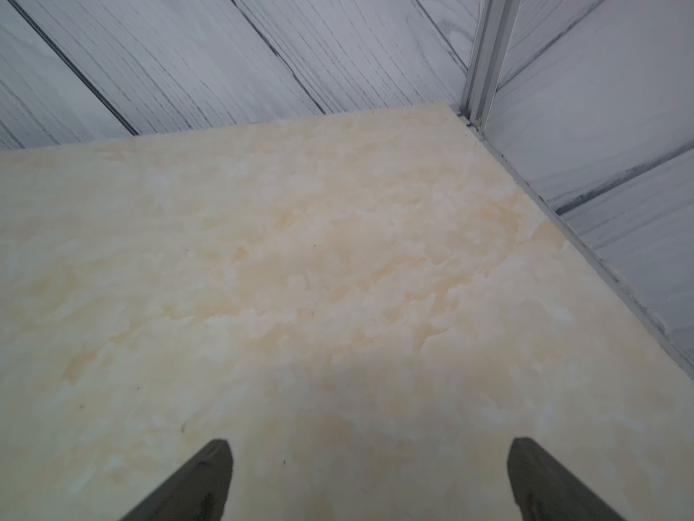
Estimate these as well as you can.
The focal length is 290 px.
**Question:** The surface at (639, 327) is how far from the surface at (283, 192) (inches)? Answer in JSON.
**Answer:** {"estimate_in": 11.0}

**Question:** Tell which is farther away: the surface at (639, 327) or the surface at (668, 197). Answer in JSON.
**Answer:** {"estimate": "surface at (668, 197)"}

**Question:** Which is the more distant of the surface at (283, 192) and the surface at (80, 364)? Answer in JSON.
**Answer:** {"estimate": "surface at (283, 192)"}

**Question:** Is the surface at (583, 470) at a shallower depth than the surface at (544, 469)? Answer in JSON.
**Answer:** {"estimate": false}

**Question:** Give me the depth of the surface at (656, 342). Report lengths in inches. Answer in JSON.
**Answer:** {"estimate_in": 6.5}

